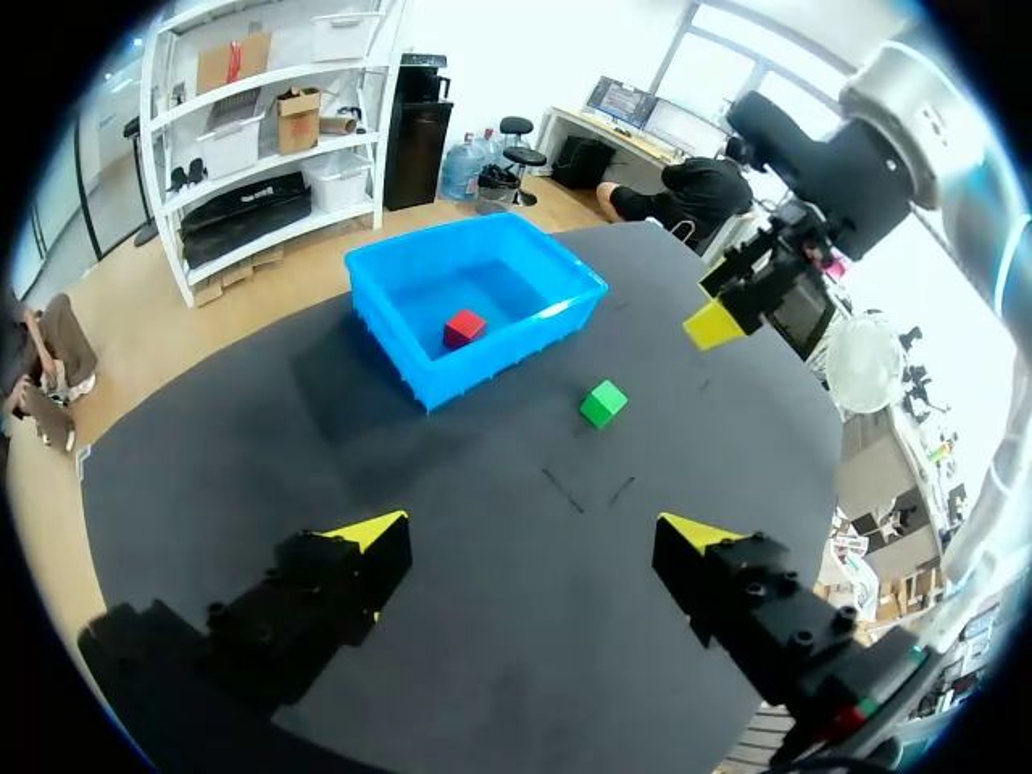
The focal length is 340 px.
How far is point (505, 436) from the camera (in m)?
0.297
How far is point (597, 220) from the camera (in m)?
2.323
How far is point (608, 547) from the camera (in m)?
0.264
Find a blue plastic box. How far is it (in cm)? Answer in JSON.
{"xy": [495, 266], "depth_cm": 42.4}
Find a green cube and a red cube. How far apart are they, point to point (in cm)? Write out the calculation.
Green cube: at (603, 402), depth ≈ 31.3 cm
Red cube: at (463, 326), depth ≈ 31.0 cm
Gap in the image plane ≈ 14.9 cm
Depth gap = 31.3 − 31.0 = 0.3 cm
Distance = √(gap in the image plane² + depth gap²) = √(14.9² + 0.3²) = 14.9 cm
